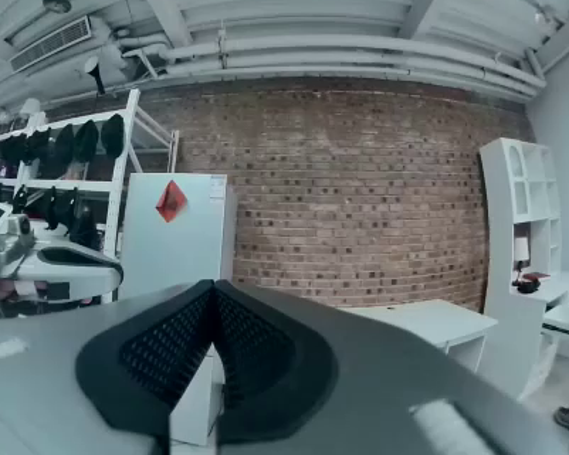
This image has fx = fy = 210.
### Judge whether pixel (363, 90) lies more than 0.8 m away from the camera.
Yep

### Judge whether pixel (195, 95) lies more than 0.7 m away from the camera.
Yep

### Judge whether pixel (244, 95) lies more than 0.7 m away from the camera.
Yep

